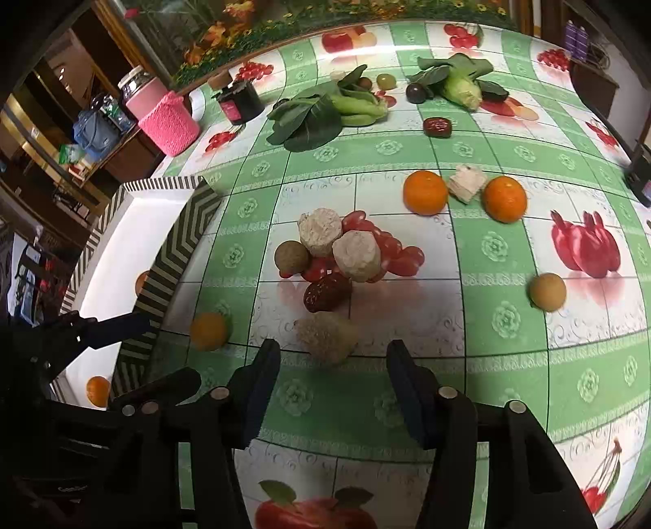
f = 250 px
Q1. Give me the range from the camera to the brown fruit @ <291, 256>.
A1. Depth: 0.155m.

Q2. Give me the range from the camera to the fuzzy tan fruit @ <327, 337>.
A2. Depth: 0.128m.

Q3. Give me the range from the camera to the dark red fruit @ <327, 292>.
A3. Depth: 0.142m.

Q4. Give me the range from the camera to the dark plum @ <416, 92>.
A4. Depth: 0.208m.

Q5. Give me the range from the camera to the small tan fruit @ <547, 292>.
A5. Depth: 0.103m.

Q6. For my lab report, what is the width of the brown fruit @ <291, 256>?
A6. Around 0.023m across.

